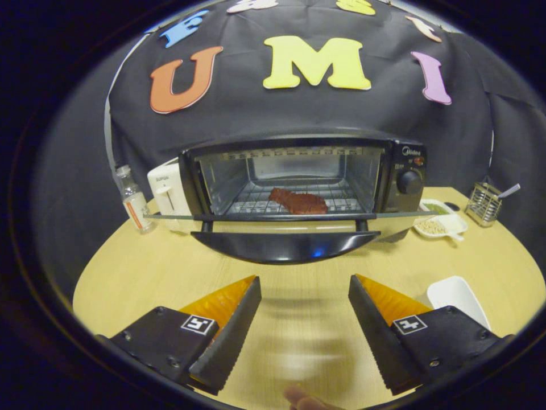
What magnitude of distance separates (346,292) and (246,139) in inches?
10.43

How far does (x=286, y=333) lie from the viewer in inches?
6.39

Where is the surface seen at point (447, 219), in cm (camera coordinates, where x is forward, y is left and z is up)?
(26.9, -38.6, -3.7)

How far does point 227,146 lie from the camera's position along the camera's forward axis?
221 millimetres

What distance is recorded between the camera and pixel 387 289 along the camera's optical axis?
0.097 m

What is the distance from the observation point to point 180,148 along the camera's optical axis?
1.865 ft

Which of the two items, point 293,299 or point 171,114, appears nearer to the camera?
point 293,299

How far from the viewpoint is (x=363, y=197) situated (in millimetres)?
284

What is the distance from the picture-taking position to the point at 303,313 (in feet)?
0.612

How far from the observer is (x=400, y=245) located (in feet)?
0.851

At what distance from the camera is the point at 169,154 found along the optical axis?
1.901 feet

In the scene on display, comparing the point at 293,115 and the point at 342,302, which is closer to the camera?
the point at 342,302

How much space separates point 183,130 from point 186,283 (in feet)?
1.825

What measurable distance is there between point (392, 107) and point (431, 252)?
1.780 ft

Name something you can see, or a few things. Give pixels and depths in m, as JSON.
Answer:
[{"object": "round black knob", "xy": [409, 182], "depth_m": 0.182}]

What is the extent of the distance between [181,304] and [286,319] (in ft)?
0.512

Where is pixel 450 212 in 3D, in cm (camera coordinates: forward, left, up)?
(28.4, -42.4, -2.0)

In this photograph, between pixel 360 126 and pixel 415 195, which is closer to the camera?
pixel 415 195
